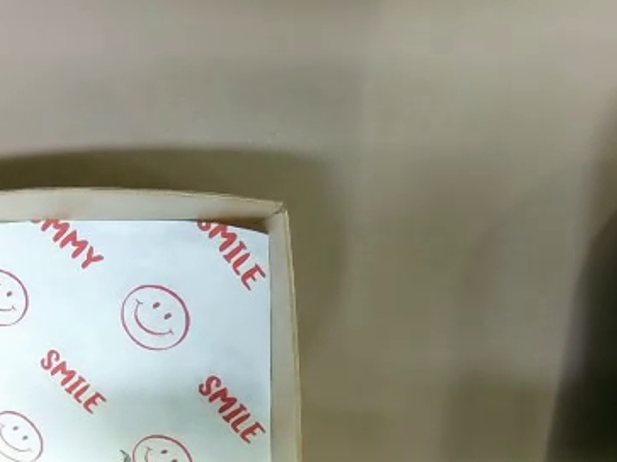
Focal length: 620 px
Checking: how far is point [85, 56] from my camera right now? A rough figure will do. Around 5in.
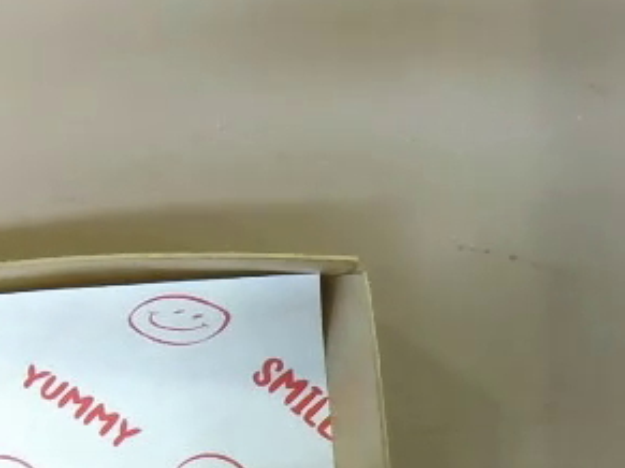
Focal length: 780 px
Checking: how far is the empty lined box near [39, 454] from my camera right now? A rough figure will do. Around 6in.
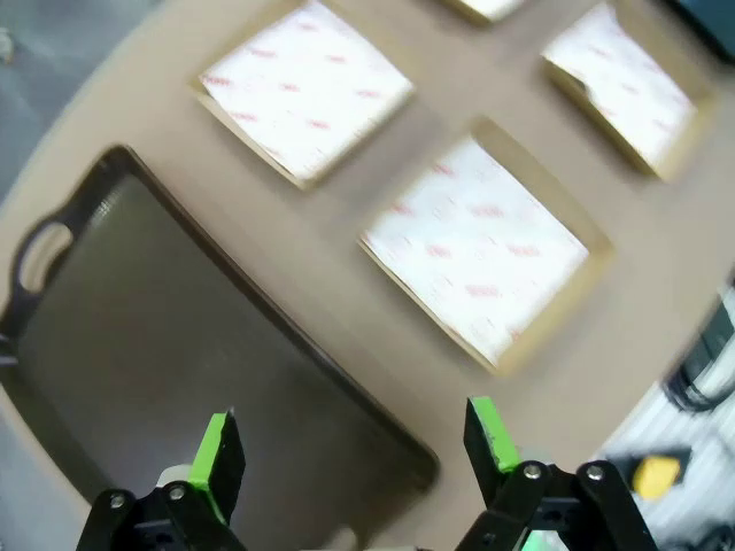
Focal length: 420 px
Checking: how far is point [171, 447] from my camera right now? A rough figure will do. Around 12in.
